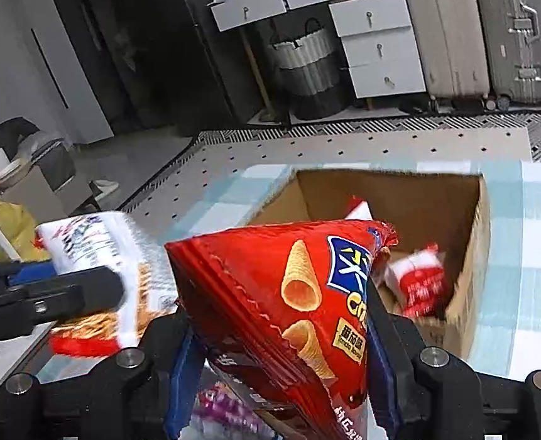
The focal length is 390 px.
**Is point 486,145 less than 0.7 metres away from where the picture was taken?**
nope

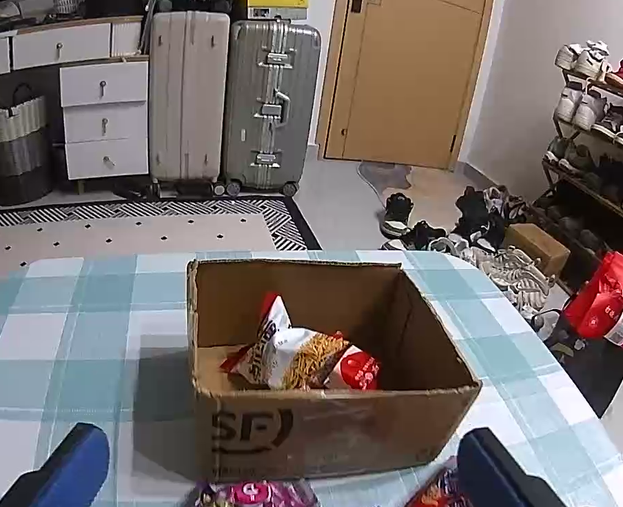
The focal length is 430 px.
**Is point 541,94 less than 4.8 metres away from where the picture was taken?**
yep

